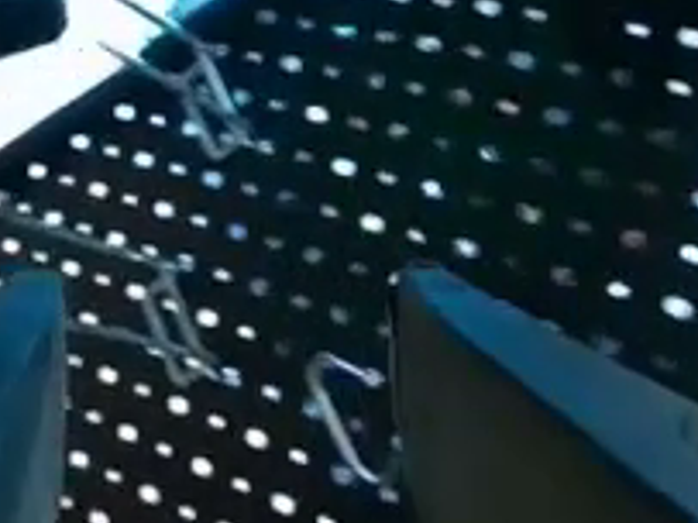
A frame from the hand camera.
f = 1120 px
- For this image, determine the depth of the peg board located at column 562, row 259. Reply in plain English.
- The distance from the camera to the peg board located at column 562, row 259 is 40.1 centimetres.
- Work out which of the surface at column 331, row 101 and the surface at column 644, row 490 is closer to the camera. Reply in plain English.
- In the depth comparison of the surface at column 331, row 101 and the surface at column 644, row 490, the closer one is the surface at column 644, row 490.
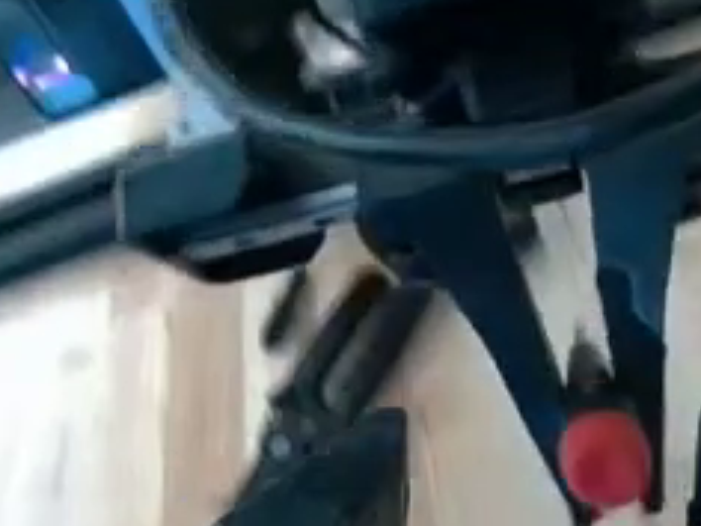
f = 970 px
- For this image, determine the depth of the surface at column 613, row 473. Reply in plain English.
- The distance from the camera to the surface at column 613, row 473 is 14.0 centimetres.
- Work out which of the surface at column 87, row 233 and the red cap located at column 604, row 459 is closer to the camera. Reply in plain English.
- In the depth comparison of the surface at column 87, row 233 and the red cap located at column 604, row 459, the closer one is the red cap located at column 604, row 459.
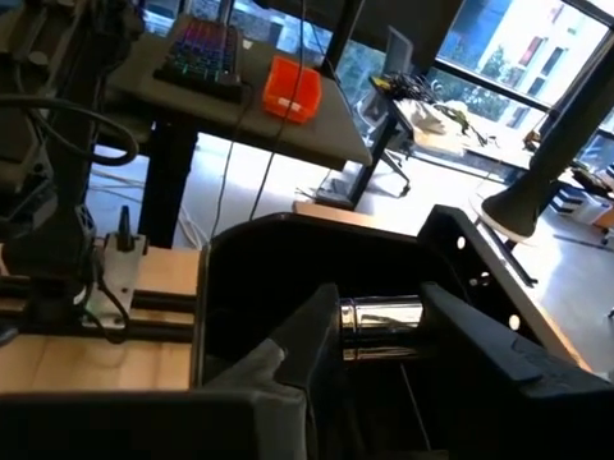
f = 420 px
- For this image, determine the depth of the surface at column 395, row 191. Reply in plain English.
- The distance from the camera to the surface at column 395, row 191 is 298.9 centimetres.
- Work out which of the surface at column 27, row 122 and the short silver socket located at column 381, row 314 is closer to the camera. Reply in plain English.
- In the depth comparison of the surface at column 27, row 122 and the short silver socket located at column 381, row 314, the closer one is the short silver socket located at column 381, row 314.
